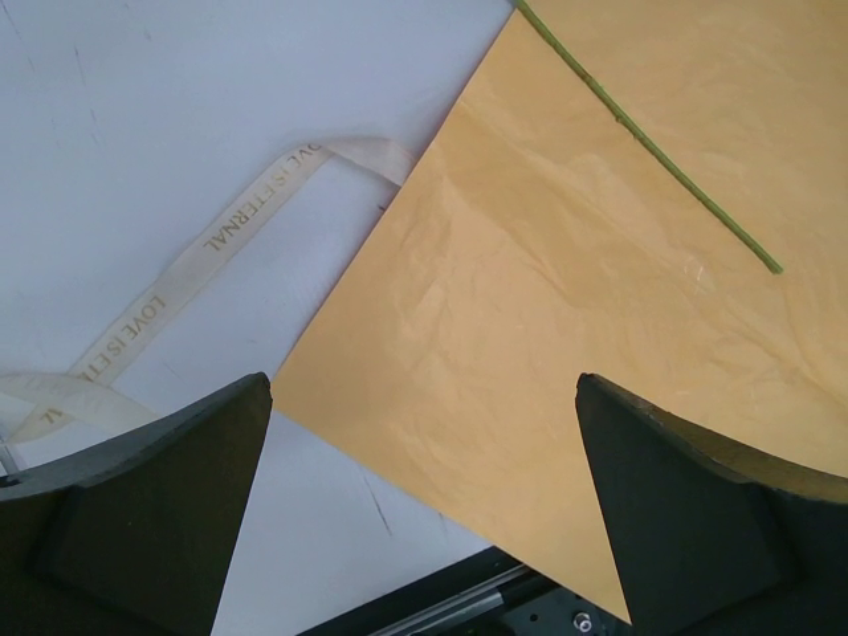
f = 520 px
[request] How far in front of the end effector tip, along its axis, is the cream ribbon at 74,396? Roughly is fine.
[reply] 9 centimetres
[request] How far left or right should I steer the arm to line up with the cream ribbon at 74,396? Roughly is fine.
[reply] 23 centimetres to the left
